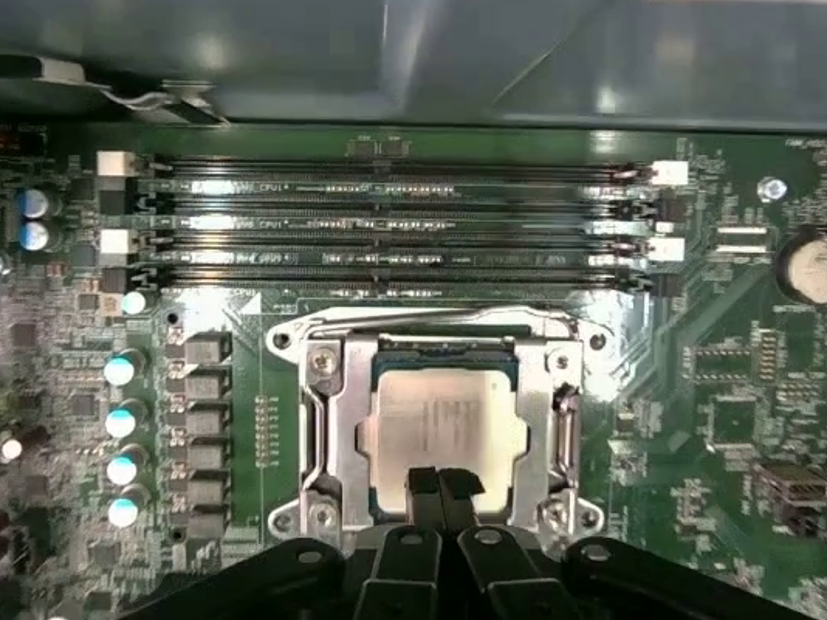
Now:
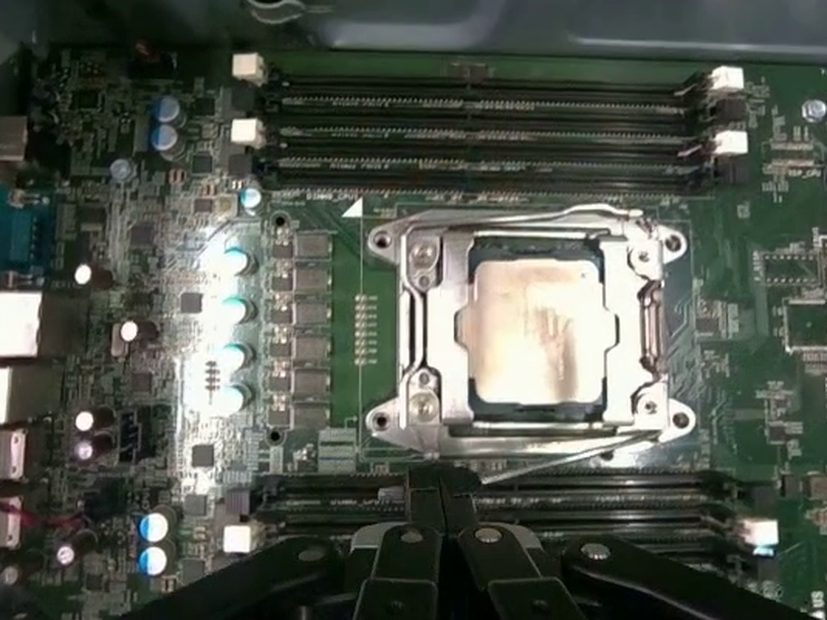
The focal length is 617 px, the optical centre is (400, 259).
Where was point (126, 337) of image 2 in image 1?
[9, 454]
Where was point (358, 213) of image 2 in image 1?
[256, 309]
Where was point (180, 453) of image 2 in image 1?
[81, 552]
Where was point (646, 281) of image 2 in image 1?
[563, 386]
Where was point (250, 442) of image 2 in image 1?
[151, 541]
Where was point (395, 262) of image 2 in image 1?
[296, 364]
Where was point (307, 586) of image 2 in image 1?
on the gripper
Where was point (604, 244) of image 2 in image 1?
[520, 348]
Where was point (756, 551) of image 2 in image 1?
out of view
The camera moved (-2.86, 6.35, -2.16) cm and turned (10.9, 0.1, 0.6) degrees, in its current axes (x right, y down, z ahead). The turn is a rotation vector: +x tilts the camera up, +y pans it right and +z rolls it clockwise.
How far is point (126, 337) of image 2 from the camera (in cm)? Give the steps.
In image 1: (9, 454)
Lens distortion: small
With the camera's turn undone = (9, 454) rotated by (-10.9, -0.1, -0.6) degrees = (-23, 598)
Parallax in y = 598 - 337 = 261 px
Pixels from centre = 598 - 259 = 339 px
Depth = (focal length × move down - pixels from centre × move ahead) / parallax = (617 × 6.35 - 339 × (-2.16)) / 261 = (3917.95 - (-732.24)) / 261 = 4650.19 / 261 = 17.8 cm
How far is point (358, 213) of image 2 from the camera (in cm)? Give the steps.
In image 1: (256, 309)
Lens distortion: small
With the camera's turn undone = (256, 309) rotated by (-10.9, -0.1, -0.6) degrees = (251, 432)
Parallax in y = 432 - 213 = 219 px
Pixels from centre = 432 - 259 = 173 px
Depth = (focal length × move down - pixels from centre × move ahead) / parallax = (617 × 6.35 - 173 × (-2.16)) / 219 = (3917.95 - (-373.68)) / 219 = 4291.63 / 219 = 19.6 cm
